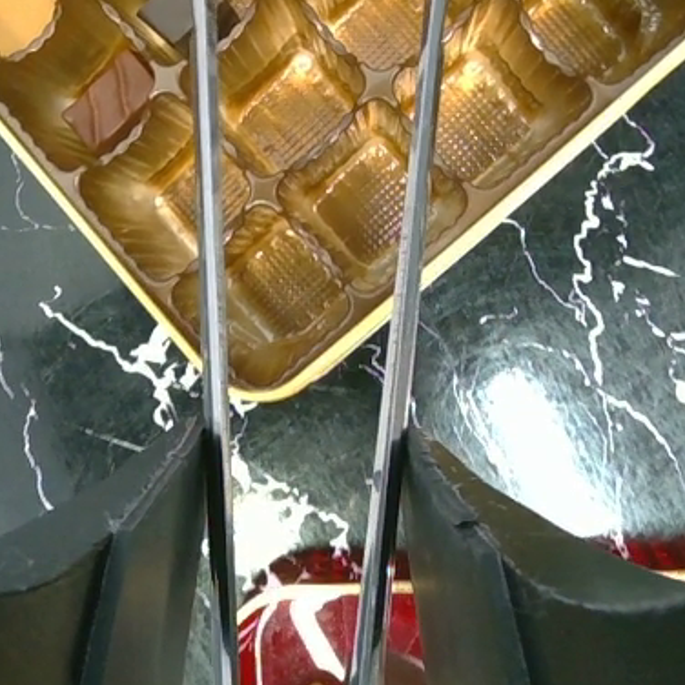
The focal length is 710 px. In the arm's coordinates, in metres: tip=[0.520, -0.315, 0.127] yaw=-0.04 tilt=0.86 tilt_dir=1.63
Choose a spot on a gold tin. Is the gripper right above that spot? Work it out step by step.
Gold tin: pixel (578, 8)
Spot straight below the gripper: (343, 405)
Offset right in the picture: about 0.076 m
Offset up in the picture: about 0.134 m
Picture right, in the arm's axes = (cos(yaw), sin(yaw)) = (cos(-0.04), sin(-0.04)) = (0.999, -0.040)
Picture up, in the arm's axes = (-sin(yaw), cos(yaw)) = (0.040, 0.999)
Move = offset right * picture right + offset up * picture up = 0.076 * (0.999, -0.040) + 0.134 * (0.040, 0.999) = (0.081, 0.131) m
Target = tip + move = (0.520, -0.315) + (0.081, 0.131) = (0.601, -0.184) m
Distance to move = sqrt(0.081^2 + 0.131^2) = 0.154 m
Lined up (within 0.02 m)? 0.154 >= 0.02, so no
